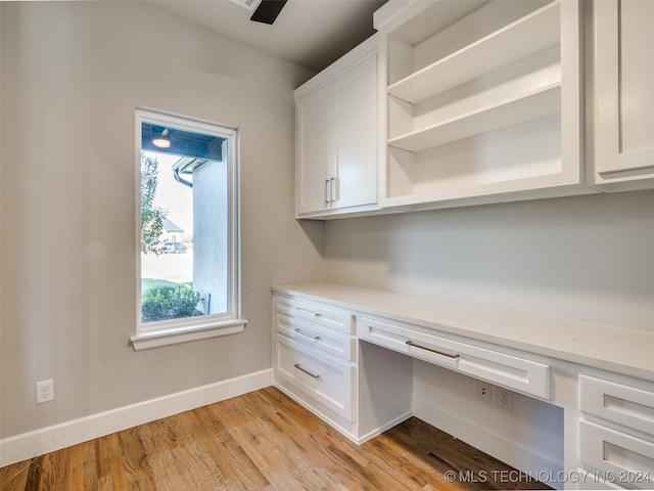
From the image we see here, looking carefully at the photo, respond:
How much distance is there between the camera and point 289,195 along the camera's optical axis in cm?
273

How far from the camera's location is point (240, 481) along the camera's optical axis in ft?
5.08

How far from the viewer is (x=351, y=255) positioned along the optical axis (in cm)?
264

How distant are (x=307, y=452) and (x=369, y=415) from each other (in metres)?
0.41

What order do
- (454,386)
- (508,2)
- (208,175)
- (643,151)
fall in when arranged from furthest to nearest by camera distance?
(208,175) > (454,386) > (508,2) > (643,151)

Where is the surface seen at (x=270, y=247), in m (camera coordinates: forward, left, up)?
(2.62, 0.47, -0.01)

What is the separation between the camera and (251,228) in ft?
8.27

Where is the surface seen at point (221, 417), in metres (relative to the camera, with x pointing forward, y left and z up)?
(2.12, 0.71, -1.16)

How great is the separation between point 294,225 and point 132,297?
4.32ft

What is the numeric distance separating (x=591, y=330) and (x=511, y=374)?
1.37 feet

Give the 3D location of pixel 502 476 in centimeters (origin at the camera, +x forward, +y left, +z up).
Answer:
(158, -88, -116)

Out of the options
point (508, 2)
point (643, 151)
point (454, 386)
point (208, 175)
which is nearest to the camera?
point (643, 151)

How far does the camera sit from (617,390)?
0.94m

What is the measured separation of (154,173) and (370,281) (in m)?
1.73

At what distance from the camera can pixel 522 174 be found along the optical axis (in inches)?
62.1

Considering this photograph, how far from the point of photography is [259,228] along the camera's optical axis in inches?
101

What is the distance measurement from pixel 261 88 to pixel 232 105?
312mm

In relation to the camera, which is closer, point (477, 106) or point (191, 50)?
point (477, 106)

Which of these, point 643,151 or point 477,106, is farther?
point 477,106

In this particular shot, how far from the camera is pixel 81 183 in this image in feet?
6.11

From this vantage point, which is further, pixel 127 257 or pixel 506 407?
pixel 127 257

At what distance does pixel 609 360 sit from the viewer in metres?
0.95

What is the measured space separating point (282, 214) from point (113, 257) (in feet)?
4.07
